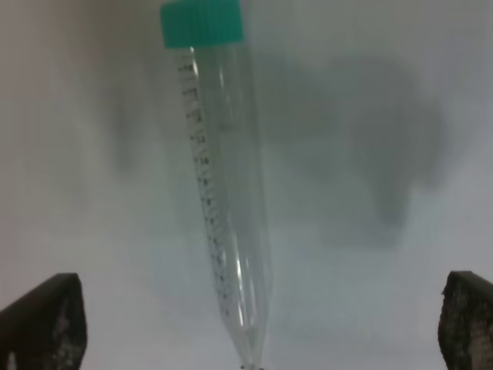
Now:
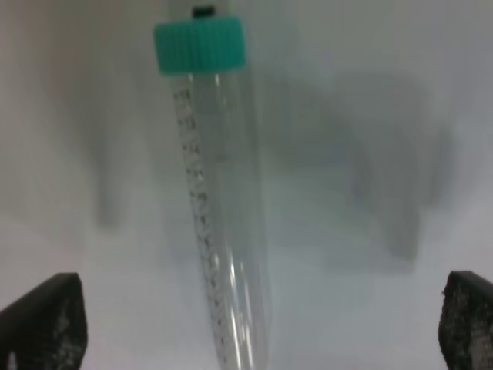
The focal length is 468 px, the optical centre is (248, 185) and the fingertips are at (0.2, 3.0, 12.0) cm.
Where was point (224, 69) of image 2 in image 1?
[223, 43]
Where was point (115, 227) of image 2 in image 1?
[124, 188]
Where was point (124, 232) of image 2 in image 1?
[132, 195]
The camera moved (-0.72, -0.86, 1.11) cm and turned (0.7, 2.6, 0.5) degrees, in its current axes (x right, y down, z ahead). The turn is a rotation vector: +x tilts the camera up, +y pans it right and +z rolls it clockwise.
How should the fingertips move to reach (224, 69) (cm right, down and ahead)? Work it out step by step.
Same point in image 1: (223, 43)
Lens distortion: small
With the camera's turn undone = (223, 43) rotated by (-0.7, -2.6, -0.5) degrees = (201, 49)
Disparity in x = 201 − 224 = -23 px
Pixels from centre = 201 − 248 = -47 px
Depth = (focal length × move right − pixels from centre × move ahead) / disparity = (468 × (-0.72) − (-47) × 1.11) / (-23) = (-336.96 − (-52.17)) / (-23) = -284.79 / (-23) = 12.4 cm
Right of the camera = (x − centre x) × depth / focal length = (224 − 248) × 12.4 / 468 = -0.6 cm
Down from the camera = (y − centre y) × depth / focal length = (69 − 185) × 12.4 / 468 = -3.1 cm
From the fingertips = (right, down, depth) − fingertips = (-0.6, -3.1, 12.4) − (0.2, 3.0, 12.0) = (-0.8, -6.1, 0.4) cm
Would the fingertips close on that exact spot? no
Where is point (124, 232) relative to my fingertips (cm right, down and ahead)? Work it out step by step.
Same point in image 1: (132, 195)
Lens distortion: small
With the camera's turn undone = (132, 195) rotated by (-0.7, -2.6, -0.5) degrees = (109, 202)
Disparity in y = 202 − 232 = -30 px
Pixels from centre = 202 − 185 = 17 px
Depth = (focal length × move down − pixels from centre × move ahead) / disparity = (468 × (-0.86) − 17 × 1.11) / (-30) = (-402.48 − 18.87) / (-30) = -421.35 / (-30) = 14.0 cm
Right of the camera = (x − centre x) × depth / focal length = (124 − 248) × 14.0 / 468 = -3.7 cm
Down from the camera = (y − centre y) × depth / focal length = (232 − 185) × 14.0 / 468 = 1.4 cm
From the fingertips = (right, down, depth) − fingertips = (-3.7, 1.4, 14.0) − (0.2, 3.0, 12.0) = (-3.9, -1.6, 2.0) cm
Would the fingertips close on that exact spot? no
